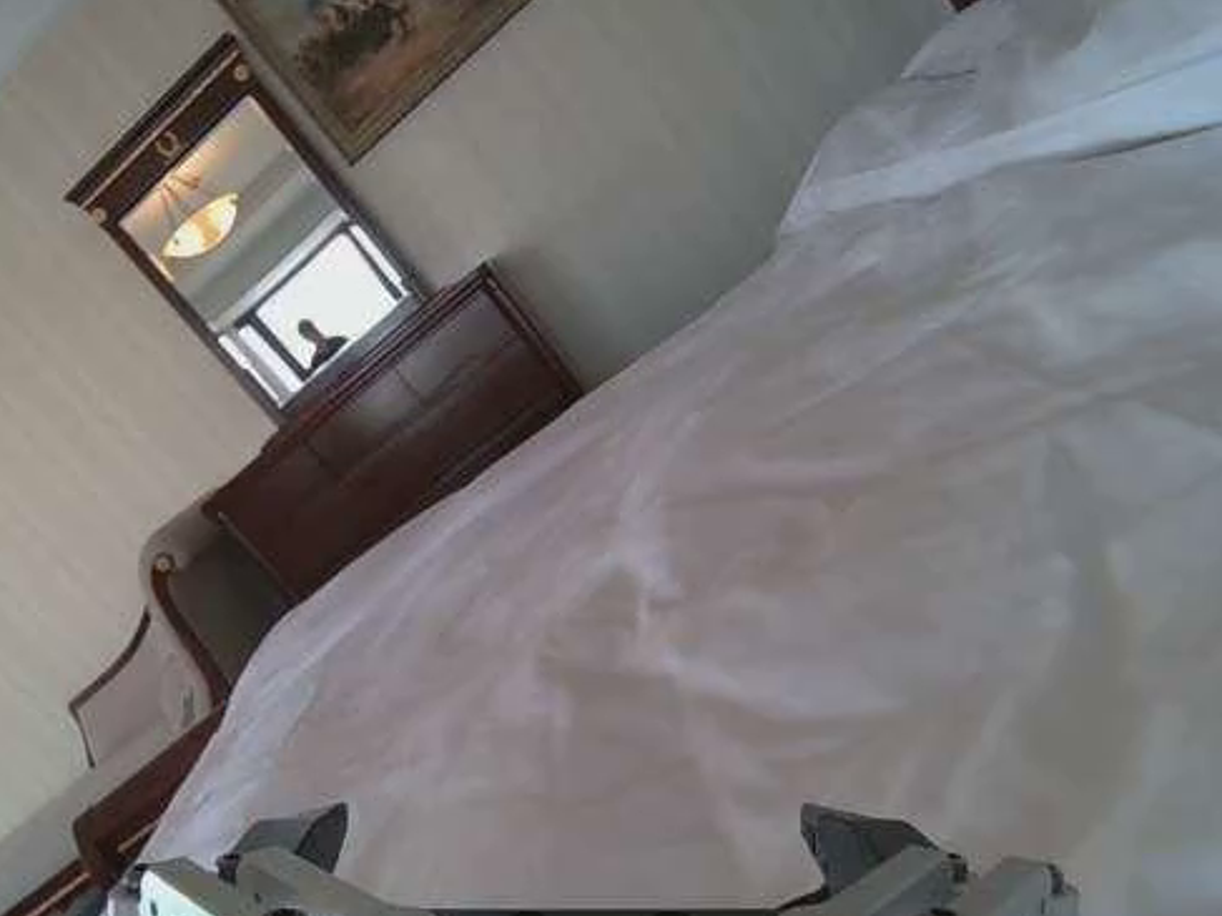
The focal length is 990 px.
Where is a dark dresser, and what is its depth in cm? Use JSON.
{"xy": [465, 380], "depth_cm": 292.8}
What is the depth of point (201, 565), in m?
3.05
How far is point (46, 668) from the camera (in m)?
3.81
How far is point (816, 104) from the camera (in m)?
3.07
